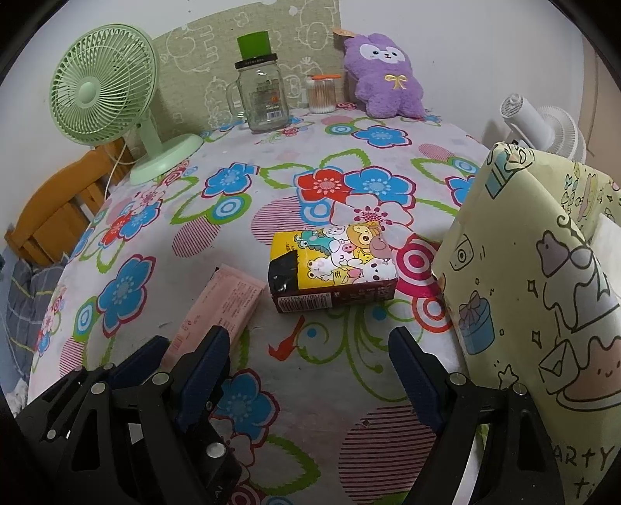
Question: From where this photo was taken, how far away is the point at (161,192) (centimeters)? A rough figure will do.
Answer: 29 cm

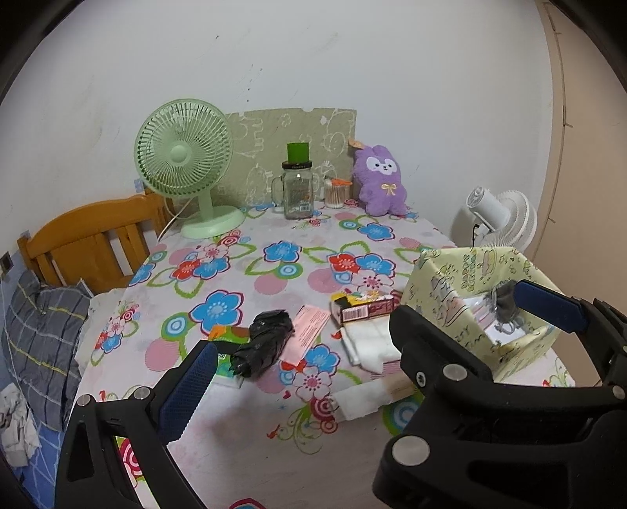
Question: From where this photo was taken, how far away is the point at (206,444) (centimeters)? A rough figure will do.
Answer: 17 cm

